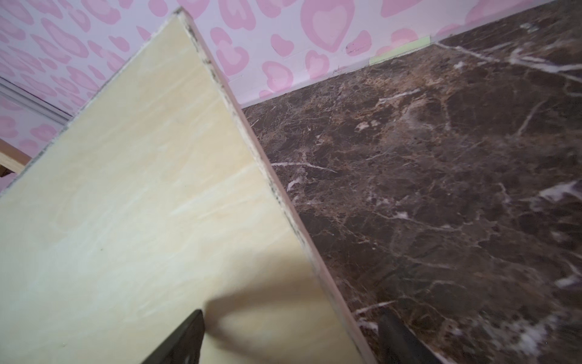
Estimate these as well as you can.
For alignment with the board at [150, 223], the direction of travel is left.
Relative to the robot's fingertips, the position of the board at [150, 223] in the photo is higher.
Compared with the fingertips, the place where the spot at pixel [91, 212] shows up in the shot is higher.
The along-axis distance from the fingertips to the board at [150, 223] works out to 0.017 metres.
